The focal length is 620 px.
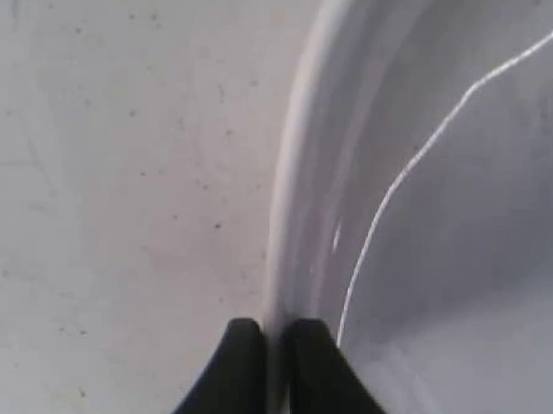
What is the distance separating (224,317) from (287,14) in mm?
69

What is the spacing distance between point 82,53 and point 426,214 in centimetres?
7.2

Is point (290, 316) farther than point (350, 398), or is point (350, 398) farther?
point (290, 316)

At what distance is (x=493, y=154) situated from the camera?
0.121 meters

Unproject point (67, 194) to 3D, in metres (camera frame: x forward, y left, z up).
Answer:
(0.121, 0.041, 0.002)

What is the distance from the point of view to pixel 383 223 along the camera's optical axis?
0.123m

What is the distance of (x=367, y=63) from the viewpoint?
11.5 cm

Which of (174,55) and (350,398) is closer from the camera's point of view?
(350,398)

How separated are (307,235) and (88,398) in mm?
63

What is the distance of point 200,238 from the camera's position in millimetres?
134

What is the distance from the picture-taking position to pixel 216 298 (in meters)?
0.141

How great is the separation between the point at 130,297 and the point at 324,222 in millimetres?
46

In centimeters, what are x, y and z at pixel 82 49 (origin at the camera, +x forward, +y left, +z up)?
(11.2, 3.5, 2.9)

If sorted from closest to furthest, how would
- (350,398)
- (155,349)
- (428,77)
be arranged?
(350,398) → (428,77) → (155,349)

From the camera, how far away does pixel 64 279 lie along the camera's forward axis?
128 mm

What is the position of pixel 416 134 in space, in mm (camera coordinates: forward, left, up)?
(118, -26, 14)

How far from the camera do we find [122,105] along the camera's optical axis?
118 mm

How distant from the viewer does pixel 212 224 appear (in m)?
0.134

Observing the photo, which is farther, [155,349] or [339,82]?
[155,349]

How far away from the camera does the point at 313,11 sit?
12.3 cm

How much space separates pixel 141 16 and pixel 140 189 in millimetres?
34

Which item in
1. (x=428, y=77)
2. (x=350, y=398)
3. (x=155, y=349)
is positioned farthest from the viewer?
(x=155, y=349)

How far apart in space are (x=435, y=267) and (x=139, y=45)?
73 mm
